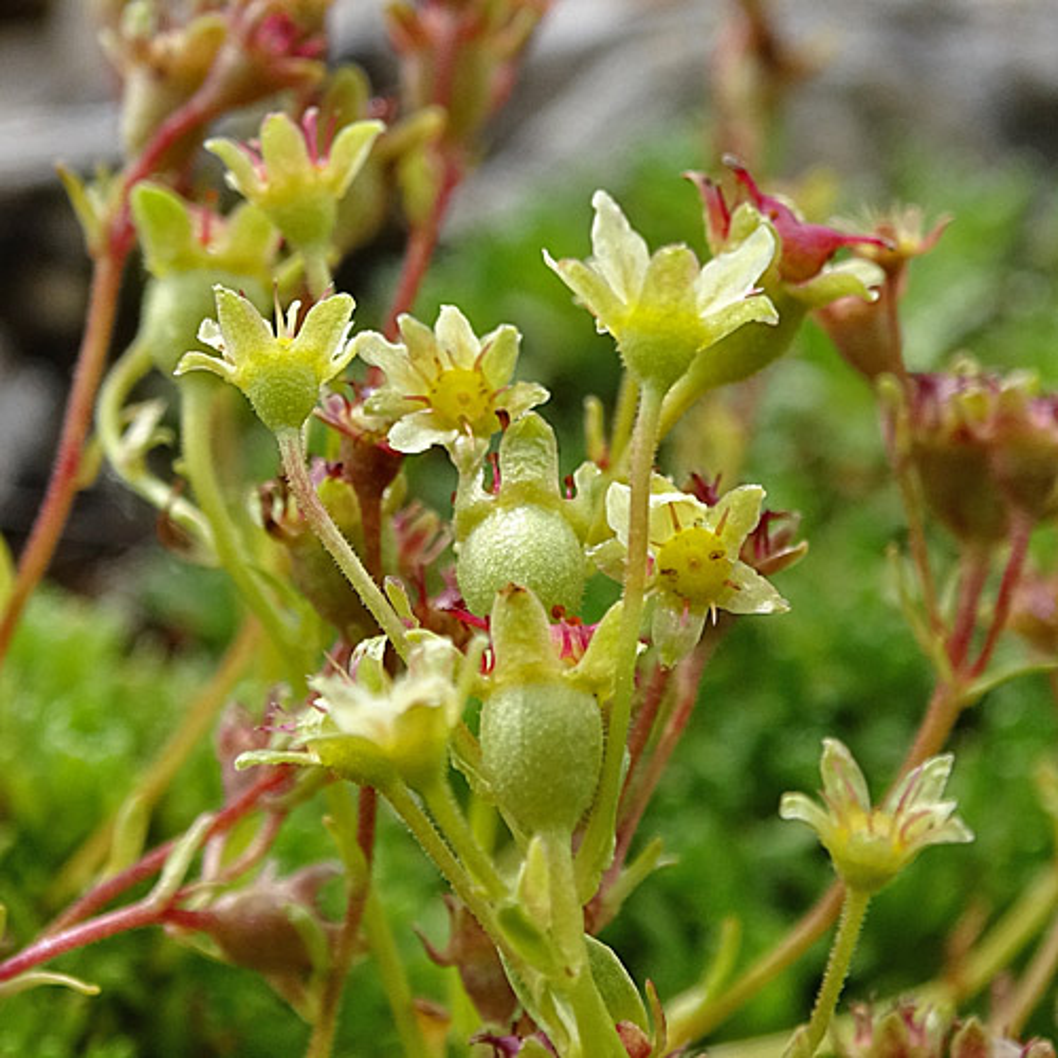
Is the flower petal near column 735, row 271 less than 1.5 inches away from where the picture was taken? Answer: No
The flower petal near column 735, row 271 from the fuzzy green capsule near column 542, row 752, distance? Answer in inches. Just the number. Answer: 0.6
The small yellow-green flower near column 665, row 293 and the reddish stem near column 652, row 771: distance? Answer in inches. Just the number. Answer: 0.8
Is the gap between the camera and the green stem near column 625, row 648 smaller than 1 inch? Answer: No
